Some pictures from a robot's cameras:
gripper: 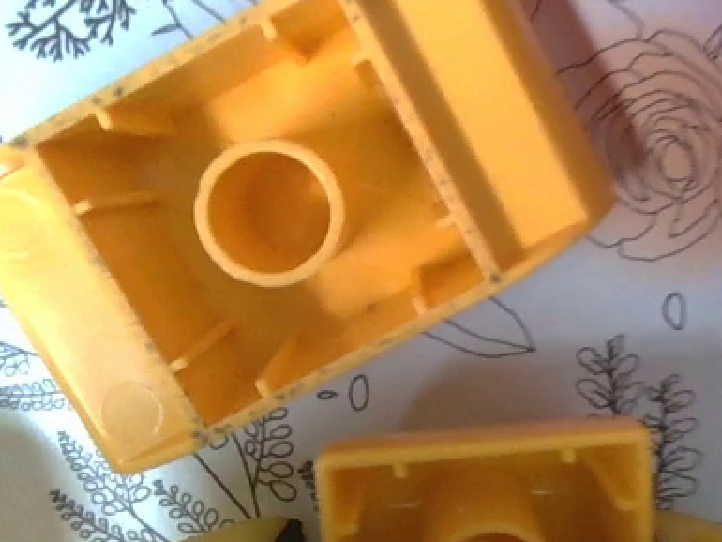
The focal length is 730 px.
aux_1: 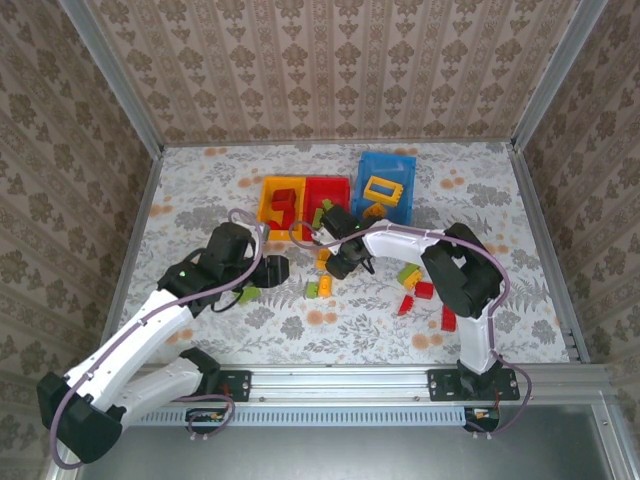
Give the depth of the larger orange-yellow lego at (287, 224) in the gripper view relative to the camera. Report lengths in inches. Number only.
3.1
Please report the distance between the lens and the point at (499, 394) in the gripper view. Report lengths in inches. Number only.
3.5
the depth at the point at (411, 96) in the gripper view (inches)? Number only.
2.6
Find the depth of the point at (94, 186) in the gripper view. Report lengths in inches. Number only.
2.8
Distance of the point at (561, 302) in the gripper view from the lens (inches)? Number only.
3.5
